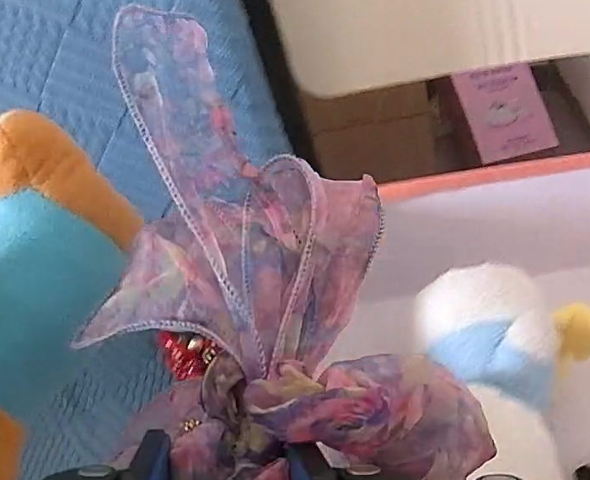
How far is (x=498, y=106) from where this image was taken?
3.437ft

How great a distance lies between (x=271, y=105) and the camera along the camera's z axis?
1.304 feet

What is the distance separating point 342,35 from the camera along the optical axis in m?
0.396

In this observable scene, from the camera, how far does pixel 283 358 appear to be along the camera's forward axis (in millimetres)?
128

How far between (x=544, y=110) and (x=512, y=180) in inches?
27.34

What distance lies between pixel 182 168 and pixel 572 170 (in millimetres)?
360

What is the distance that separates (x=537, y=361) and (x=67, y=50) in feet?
1.084

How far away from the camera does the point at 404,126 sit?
89.7 cm

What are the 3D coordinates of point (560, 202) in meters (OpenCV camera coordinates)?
(0.192, -0.031, 0.427)

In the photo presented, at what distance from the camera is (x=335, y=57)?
1.328 feet

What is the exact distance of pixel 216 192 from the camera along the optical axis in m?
0.136

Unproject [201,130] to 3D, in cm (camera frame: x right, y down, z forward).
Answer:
(-2.0, -2.5, 13.9)

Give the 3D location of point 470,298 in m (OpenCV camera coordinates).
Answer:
(0.100, 0.031, 0.349)

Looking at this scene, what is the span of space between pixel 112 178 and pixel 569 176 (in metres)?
0.317

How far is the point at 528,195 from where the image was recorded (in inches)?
16.84

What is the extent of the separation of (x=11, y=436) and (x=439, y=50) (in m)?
0.339

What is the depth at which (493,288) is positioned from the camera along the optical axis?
13.71 inches
